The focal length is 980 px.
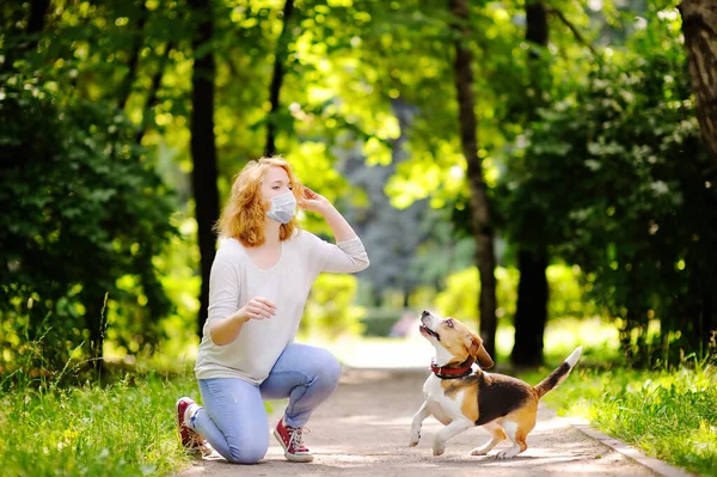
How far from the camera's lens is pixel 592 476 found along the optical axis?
5227 millimetres

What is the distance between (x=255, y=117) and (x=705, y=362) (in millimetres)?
10876

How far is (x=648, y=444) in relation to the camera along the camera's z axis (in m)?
5.75

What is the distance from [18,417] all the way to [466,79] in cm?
990

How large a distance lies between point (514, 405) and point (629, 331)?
7241 mm

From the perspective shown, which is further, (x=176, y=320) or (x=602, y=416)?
(x=176, y=320)

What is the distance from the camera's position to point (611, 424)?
668 centimetres

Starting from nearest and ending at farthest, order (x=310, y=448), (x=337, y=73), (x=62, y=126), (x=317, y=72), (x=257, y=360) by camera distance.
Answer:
(x=257, y=360) → (x=310, y=448) → (x=62, y=126) → (x=317, y=72) → (x=337, y=73)

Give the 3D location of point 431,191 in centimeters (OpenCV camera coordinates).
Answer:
(156, -99, 2070)

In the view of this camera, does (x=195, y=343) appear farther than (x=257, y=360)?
Yes

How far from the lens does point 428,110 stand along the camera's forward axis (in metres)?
18.2

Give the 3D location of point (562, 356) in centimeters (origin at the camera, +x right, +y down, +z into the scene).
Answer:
(359, 209, 1723)

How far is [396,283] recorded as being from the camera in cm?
5612

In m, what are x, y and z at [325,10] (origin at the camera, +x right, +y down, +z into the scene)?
(-0.48, -3.34, 14.30)

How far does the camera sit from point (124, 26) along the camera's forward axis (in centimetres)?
1528

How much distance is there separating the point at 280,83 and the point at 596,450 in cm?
1050

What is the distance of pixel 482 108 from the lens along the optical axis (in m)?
18.0

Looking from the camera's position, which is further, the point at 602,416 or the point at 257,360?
the point at 602,416

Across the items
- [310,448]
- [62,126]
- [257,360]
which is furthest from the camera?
[62,126]

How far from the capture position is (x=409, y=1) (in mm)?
15648

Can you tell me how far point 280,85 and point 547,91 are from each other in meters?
4.20

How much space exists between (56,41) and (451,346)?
8.97 m

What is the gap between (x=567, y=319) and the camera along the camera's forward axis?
74.0 feet
